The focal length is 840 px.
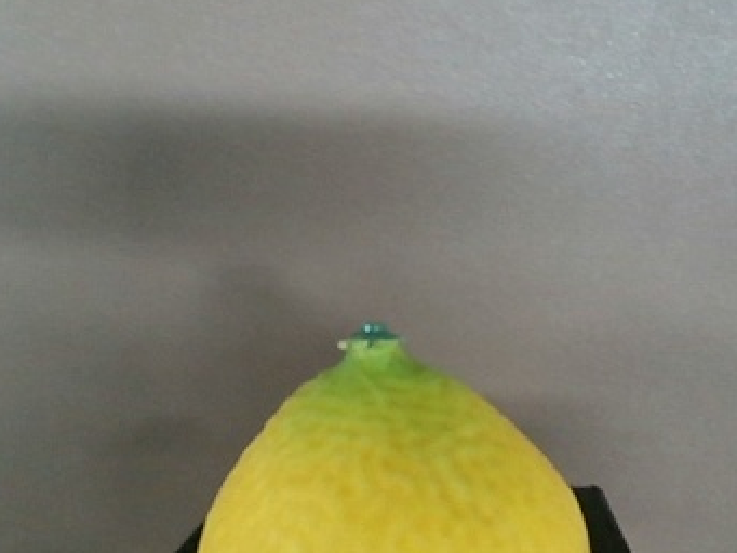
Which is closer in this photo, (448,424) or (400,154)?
(448,424)

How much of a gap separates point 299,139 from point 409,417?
0.327 ft

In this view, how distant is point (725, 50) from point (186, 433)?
163 mm

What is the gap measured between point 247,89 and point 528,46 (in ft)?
0.22

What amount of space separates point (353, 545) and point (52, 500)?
0.14 meters

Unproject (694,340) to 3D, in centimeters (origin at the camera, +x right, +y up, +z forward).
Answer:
(8.2, -1.6, 20.4)

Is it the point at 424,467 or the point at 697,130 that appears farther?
the point at 697,130

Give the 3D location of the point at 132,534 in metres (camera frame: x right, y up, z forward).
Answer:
(-0.059, -0.066, 0.227)

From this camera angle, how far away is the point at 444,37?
0.19 m

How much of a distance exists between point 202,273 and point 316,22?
2.63 inches

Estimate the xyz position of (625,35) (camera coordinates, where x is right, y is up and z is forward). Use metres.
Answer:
(0.061, 0.057, 0.189)

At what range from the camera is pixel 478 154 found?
0.20 m

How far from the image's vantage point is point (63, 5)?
0.20 m

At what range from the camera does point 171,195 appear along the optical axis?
20.8cm

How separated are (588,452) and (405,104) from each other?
3.91 inches

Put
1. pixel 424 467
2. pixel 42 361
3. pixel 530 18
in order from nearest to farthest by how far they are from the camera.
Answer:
pixel 424 467 < pixel 530 18 < pixel 42 361

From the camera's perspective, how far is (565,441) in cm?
21.2

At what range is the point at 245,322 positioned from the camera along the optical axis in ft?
0.70

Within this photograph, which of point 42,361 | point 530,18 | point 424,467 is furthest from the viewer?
point 42,361

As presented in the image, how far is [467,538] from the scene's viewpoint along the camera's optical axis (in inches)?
4.24

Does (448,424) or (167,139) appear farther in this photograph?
(167,139)

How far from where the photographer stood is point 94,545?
22.9 centimetres

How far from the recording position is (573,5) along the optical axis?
18.9cm
